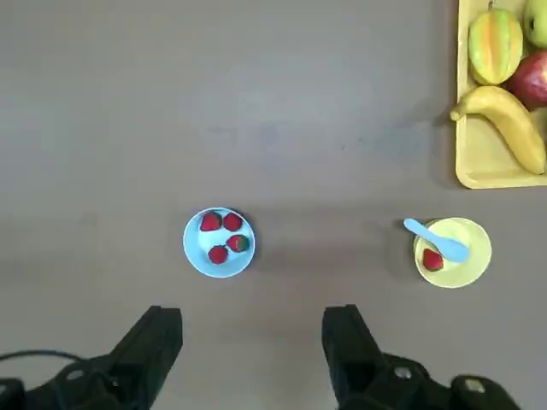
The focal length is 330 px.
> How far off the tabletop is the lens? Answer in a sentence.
It's 57.1 cm up.
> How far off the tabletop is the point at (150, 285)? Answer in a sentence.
Its height is 0.0 cm.
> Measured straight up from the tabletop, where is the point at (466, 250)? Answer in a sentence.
It's 2.7 cm up.
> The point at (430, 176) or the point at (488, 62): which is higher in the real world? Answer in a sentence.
The point at (488, 62) is higher.
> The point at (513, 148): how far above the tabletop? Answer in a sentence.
Its height is 2.4 cm.
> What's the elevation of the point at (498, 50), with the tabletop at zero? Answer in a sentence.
Its height is 6.2 cm.
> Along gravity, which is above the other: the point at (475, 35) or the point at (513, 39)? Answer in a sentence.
It's the point at (513, 39).
